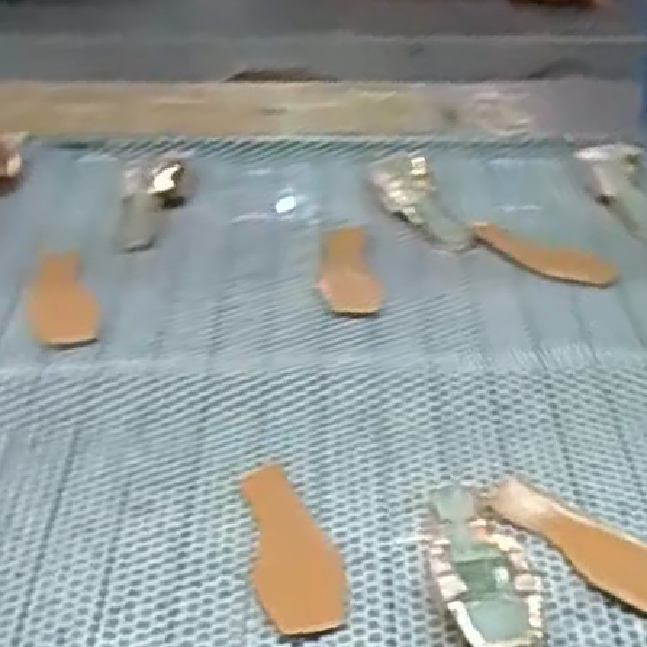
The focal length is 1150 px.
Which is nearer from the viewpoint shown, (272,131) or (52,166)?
(52,166)

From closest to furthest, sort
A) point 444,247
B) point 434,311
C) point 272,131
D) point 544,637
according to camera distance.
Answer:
point 544,637
point 434,311
point 444,247
point 272,131

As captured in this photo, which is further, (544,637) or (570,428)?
(570,428)

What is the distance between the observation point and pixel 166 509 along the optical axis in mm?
1153

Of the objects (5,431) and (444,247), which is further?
(444,247)

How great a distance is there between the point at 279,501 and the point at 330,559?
4.80 inches

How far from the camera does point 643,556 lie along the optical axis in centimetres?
103.7

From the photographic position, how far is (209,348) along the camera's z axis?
1.409 meters

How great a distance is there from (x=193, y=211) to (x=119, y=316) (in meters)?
0.301

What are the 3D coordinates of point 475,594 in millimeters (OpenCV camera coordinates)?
(128, 228, 954)

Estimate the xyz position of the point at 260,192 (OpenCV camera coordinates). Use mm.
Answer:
(-96, -203, 1821)

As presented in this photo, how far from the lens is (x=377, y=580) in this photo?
1.021 metres

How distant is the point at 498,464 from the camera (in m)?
1.178

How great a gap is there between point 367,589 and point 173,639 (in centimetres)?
17.5

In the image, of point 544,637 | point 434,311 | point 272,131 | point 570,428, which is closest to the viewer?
point 544,637

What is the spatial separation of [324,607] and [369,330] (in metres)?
0.489

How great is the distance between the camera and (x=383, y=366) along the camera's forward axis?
1.354 meters

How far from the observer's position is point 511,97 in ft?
6.445

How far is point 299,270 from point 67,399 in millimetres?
401

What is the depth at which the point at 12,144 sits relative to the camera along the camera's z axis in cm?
183.5

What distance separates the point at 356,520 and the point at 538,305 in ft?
1.393

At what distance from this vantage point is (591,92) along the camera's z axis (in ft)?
6.189

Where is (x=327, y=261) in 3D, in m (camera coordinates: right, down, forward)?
(0.006, -0.083, 1.587)
